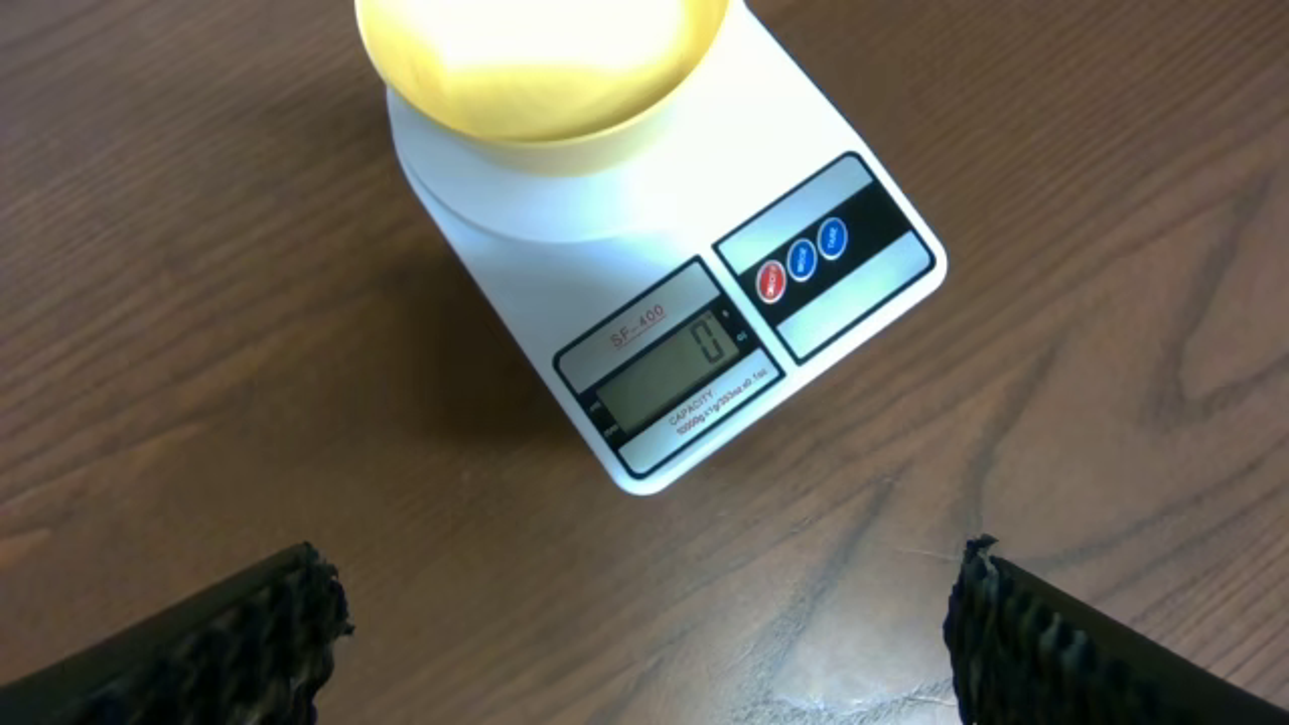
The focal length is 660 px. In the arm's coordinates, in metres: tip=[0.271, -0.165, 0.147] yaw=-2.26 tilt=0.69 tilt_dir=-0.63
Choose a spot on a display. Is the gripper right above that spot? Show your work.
Display: at (695, 353)
Going straight down, the gripper lands at: (666, 548)
Error right in the picture ≈ 0.011 m
Error up in the picture ≈ 0.070 m
Picture right, in the arm's axes = (cos(yaw), sin(yaw)) = (cos(-2.26), sin(-2.26)) = (-0.636, -0.772)
Picture up, in the arm's axes = (-sin(yaw), cos(yaw)) = (0.772, -0.636)
Move = error right · picture right + error up · picture up = 0.011 · (-0.636, -0.772) + 0.070 · (0.772, -0.636) = (0.047, -0.053) m
New position = tip + move = (0.271, -0.165) + (0.047, -0.053) = (0.318, -0.218) m
Distance to move = √(0.047² + (-0.053)²) = 0.071 m
Lined up (within 0.02 m)? 0.071 ≥ 0.02, so no
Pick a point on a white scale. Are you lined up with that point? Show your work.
White scale: at (691, 272)
Going straight down, the gripper lands at: (666, 548)
Error right in the picture ≈ 0.010 m
Error up in the picture ≈ 0.099 m
Picture right, in the arm's axes = (cos(yaw), sin(yaw)) = (cos(-2.26), sin(-2.26)) = (-0.636, -0.772)
Picture up, in the arm's axes = (-sin(yaw), cos(yaw)) = (0.772, -0.636)
Move = error right · picture right + error up · picture up = 0.010 · (-0.636, -0.772) + 0.099 · (0.772, -0.636) = (0.070, -0.071) m
New position = tip + move = (0.271, -0.165) + (0.070, -0.071) = (0.341, -0.236) m
Distance to move = √(0.070² + (-0.071)²) = 0.100 m
Lined up (within 0.02 m)? 0.100 ≥ 0.02, so no
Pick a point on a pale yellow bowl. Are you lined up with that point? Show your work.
Pale yellow bowl: at (544, 77)
Going straight down, the gripper lands at: (666, 548)
Error right in the picture ≈ -0.043 m
Error up in the picture ≈ 0.167 m
Picture right, in the arm's axes = (cos(yaw), sin(yaw)) = (cos(-2.26), sin(-2.26)) = (-0.636, -0.772)
Picture up, in the arm's axes = (-sin(yaw), cos(yaw)) = (0.772, -0.636)
Move = error right · picture right + error up · picture up = -0.043 · (-0.636, -0.772) + 0.167 · (0.772, -0.636) = (0.156, -0.073) m
New position = tip + move = (0.271, -0.165) + (0.156, -0.073) = (0.427, -0.238) m
Distance to move = √(0.156² + (-0.073)²) = 0.172 m
Lined up (within 0.02 m)? 0.172 ≥ 0.02, so no
